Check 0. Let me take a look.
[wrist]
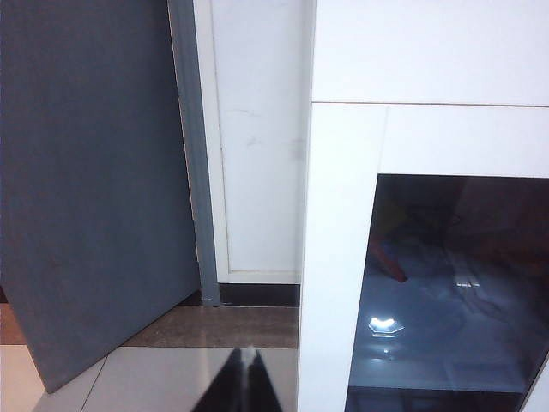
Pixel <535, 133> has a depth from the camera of 36.3 centimetres.
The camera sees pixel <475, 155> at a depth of 37.6 centimetres.
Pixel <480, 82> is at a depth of 34.2 centimetres.
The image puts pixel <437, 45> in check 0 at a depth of 32.9 centimetres.
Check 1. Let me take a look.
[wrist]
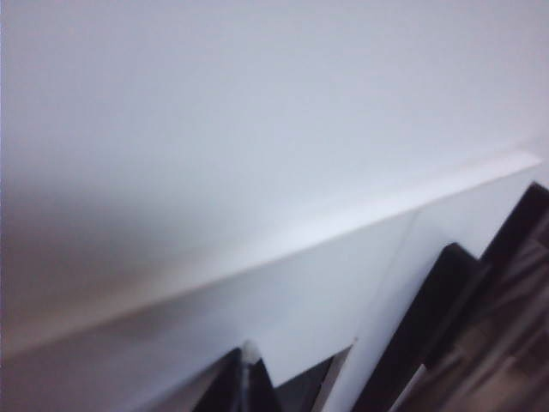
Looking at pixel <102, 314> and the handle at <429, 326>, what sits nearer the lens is pixel <102, 314>.
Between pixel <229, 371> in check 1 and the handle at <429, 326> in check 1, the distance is 10.8 centimetres.
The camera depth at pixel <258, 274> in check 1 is 9.1 centimetres.
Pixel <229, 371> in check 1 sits 8.6 centimetres from the camera.
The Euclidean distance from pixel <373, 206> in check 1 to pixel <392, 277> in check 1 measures 4.3 centimetres.
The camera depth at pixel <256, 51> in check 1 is 6.2 centimetres.
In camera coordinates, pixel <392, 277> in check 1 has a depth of 13.8 centimetres.
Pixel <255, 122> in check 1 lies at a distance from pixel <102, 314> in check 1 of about 4.5 centimetres.
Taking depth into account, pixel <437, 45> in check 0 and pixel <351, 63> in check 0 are 7.2 centimetres apart.
